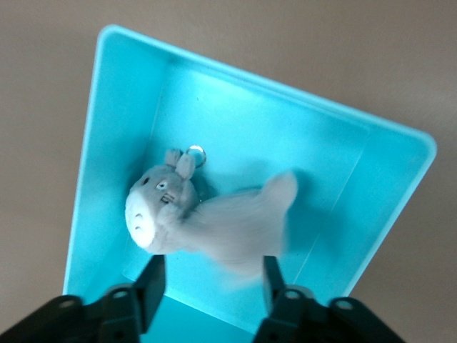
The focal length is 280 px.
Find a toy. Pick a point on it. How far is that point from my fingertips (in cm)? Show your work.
Where the fingertips would meet: pixel (213, 279), depth ≈ 16.4 cm
Toy: pixel (214, 221), depth ≈ 27.8 cm
Ahead = object depth - fingertip depth = 27.8 - 16.4 = 11.4 cm
Right of the fingertips ≈ -0.6 cm
Down from the fingertips ≈ -1.5 cm
Distance = √(ahead² + right² + down²) = √(11.4² + (-0.6)² + (-1.5)²) = 11.5 cm
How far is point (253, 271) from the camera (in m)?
0.285
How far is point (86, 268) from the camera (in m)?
0.300
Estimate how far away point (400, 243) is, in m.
0.299
